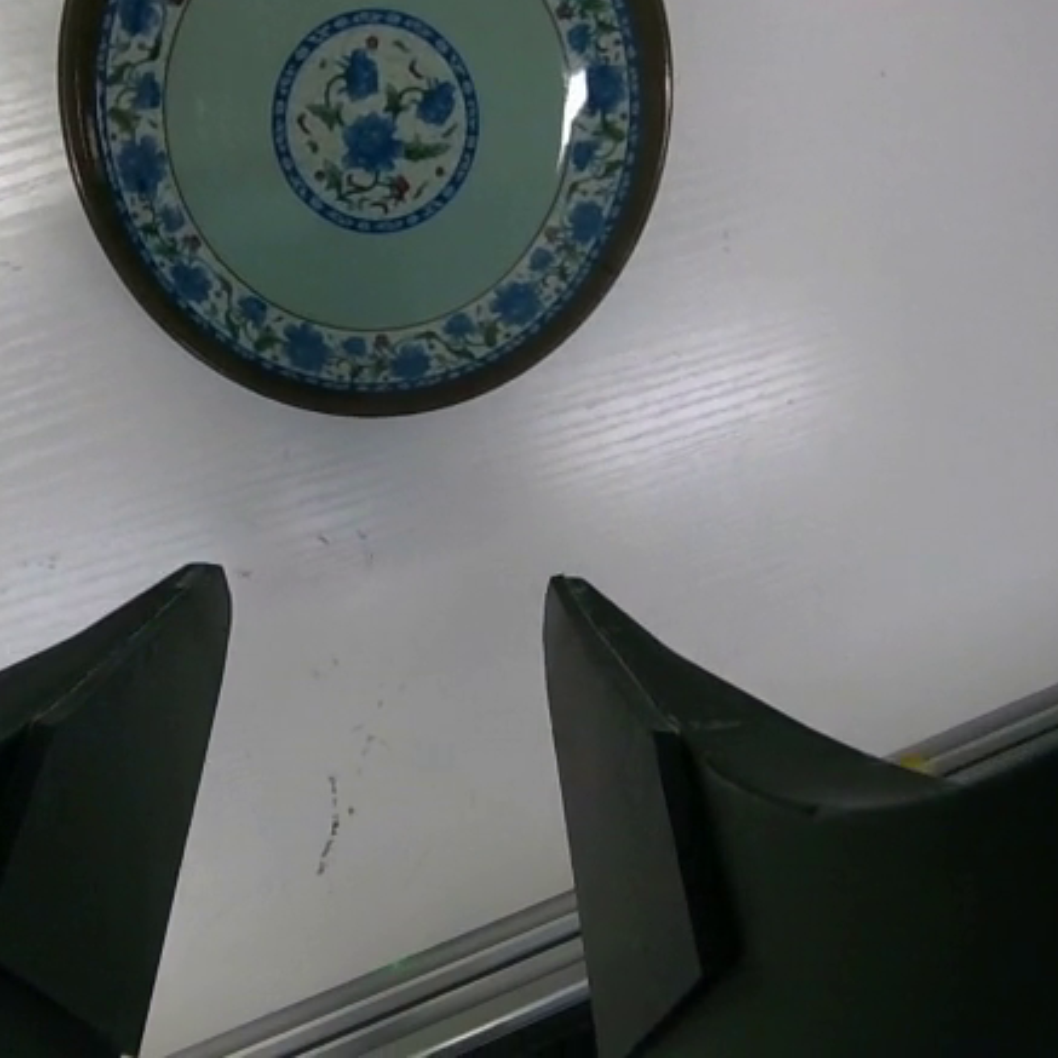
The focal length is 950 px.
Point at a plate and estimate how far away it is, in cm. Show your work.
Location: (364, 124)
Opposite edges: (71, 154), (662, 154)
Apparent span = 662 - 71 = 591 px
Physical span: about 14.6 cm
Depth = focal length * physical span / apparent span = 950 * 14.6 / 591 = 23.5 cm
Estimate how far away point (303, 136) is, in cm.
23.6
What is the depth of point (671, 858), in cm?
7.3
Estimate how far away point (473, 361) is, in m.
0.259
